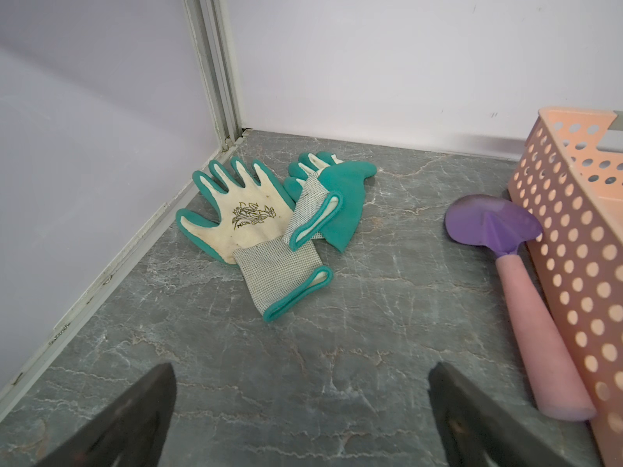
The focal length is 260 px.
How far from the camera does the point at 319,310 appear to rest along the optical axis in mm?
221

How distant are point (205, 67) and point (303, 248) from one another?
0.329 metres

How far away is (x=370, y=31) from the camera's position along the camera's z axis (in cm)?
34.3

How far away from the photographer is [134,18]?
0.905 feet

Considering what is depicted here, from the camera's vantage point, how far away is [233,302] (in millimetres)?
226

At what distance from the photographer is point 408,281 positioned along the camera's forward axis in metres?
0.240

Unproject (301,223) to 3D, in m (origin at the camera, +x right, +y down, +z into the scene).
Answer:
(-0.010, -0.008, 0.236)

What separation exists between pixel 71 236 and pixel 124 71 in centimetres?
17.5

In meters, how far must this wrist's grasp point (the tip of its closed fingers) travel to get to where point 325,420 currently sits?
0.100

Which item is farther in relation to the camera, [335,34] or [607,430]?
[335,34]

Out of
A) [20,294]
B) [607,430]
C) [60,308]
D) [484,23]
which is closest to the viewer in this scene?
[607,430]

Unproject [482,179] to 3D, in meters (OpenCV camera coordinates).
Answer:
(0.210, -0.062, 0.337)

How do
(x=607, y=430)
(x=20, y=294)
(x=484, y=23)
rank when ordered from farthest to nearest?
(x=484, y=23) > (x=20, y=294) > (x=607, y=430)

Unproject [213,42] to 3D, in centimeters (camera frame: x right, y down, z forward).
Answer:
(-14.4, -26.1, 37.2)

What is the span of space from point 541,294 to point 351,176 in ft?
0.623

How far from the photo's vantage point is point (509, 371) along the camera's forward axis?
0.627 feet

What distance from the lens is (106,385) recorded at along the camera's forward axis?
7.20 inches

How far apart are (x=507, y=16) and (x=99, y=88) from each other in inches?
17.72

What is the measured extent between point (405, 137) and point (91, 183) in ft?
1.367

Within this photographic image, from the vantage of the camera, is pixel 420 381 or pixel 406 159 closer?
pixel 420 381

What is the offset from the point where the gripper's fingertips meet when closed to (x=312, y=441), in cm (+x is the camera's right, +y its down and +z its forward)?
(0.6, 7.2, 6.8)

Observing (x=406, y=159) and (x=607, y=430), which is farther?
(x=406, y=159)

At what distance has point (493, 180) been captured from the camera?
0.335m

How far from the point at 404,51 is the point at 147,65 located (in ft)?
1.060

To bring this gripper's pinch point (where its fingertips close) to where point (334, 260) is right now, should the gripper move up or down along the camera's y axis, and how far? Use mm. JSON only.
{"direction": "up", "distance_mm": 25}

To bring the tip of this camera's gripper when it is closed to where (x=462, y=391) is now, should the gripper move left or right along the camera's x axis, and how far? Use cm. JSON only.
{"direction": "right", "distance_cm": 5.0}

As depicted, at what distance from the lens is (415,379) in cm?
18.7
